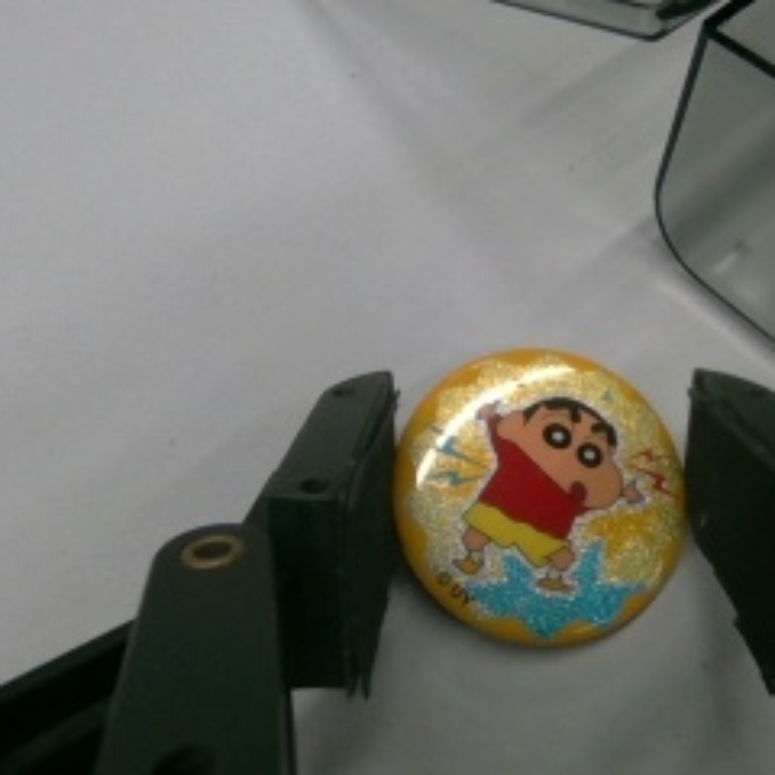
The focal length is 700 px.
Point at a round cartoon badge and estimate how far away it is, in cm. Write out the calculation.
Location: (540, 489)
Edge pixels: (539, 350), (539, 644)
Size in the image = 644 - 350 = 294 px
True size ≈ 3.8 cm
Distance = focal length · true size / size in the image = 700 · 3.8 / 294 = 9.0 cm
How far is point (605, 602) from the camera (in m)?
0.085
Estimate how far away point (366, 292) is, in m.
0.128
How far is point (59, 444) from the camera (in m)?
0.114
